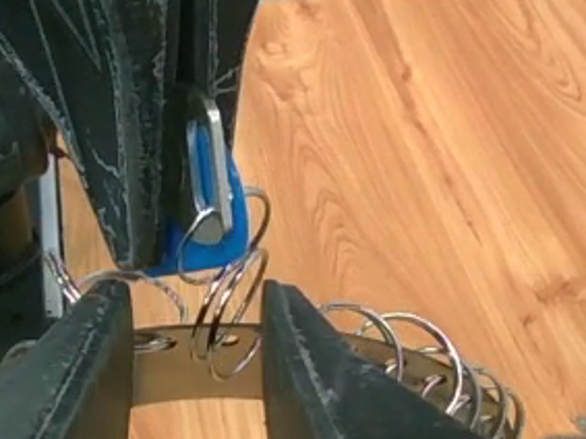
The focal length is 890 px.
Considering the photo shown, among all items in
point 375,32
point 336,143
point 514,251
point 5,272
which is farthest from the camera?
point 375,32

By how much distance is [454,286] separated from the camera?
0.533 metres

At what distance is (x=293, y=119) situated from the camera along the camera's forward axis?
2.044 feet

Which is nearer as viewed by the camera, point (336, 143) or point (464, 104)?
point (336, 143)

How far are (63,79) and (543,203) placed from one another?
0.480 metres

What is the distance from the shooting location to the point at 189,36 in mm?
127

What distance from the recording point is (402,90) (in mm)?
653

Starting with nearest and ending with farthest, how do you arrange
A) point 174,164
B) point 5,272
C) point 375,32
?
1. point 174,164
2. point 5,272
3. point 375,32

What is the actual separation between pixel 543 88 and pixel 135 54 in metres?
0.586

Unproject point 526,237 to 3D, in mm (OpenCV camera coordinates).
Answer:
(142, 10, 564)

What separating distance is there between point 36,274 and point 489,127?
32.7cm

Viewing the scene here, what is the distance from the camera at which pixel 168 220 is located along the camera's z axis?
0.143 meters

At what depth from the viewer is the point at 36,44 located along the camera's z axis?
0.150 meters

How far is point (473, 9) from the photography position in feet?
2.403

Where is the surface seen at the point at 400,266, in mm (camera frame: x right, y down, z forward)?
(62, 27, 539)

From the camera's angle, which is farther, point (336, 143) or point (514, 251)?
point (336, 143)

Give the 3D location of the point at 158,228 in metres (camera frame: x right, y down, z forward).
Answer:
(-0.022, 0.001, 0.142)

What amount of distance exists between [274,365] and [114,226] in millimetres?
41

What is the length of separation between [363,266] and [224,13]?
1.365 feet

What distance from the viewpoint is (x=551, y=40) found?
709 millimetres

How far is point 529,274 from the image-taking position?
54.2cm

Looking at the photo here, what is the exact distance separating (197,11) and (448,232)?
0.450m
